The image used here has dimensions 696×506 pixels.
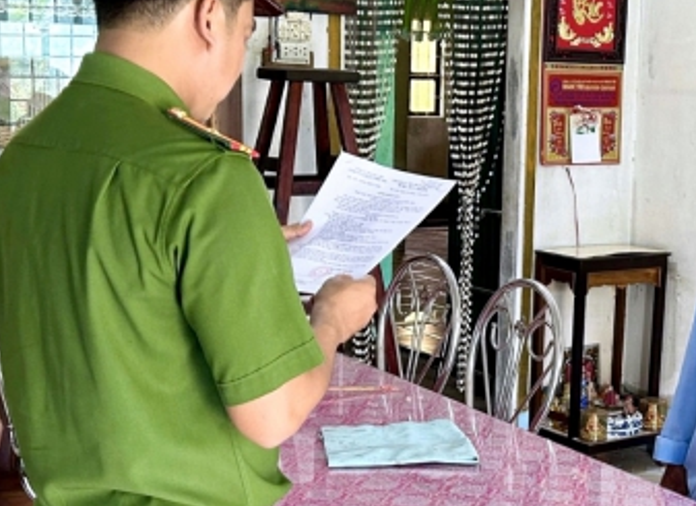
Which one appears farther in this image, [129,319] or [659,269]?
[659,269]

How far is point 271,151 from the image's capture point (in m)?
4.50

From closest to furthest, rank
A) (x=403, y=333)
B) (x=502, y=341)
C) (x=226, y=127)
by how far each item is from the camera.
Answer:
(x=502, y=341) < (x=226, y=127) < (x=403, y=333)

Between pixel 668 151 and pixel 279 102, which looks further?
pixel 668 151

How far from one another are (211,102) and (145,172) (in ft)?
0.55

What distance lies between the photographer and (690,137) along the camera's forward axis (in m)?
5.08

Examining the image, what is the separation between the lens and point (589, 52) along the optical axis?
5.22 metres

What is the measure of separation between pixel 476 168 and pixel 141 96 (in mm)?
4231

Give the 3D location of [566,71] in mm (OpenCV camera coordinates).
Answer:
(960, -794, 5193)

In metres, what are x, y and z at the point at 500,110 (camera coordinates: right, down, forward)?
(0.69, -0.64, 5.32)

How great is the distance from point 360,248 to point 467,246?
3234 millimetres

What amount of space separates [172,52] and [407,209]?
996 mm

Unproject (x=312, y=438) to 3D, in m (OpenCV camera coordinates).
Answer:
(-0.07, 0.37, 2.30)

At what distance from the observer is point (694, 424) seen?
230 centimetres

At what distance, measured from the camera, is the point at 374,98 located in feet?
16.5

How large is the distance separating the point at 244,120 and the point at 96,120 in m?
3.32

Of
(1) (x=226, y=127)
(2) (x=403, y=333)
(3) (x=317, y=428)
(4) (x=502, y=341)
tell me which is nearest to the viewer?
(3) (x=317, y=428)

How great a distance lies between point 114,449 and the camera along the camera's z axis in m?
1.19

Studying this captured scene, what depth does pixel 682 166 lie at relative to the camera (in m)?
5.13

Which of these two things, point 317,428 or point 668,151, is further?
point 668,151

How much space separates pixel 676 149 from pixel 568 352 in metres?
1.01

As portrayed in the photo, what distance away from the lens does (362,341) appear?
4.99 m

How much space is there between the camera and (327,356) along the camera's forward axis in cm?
122
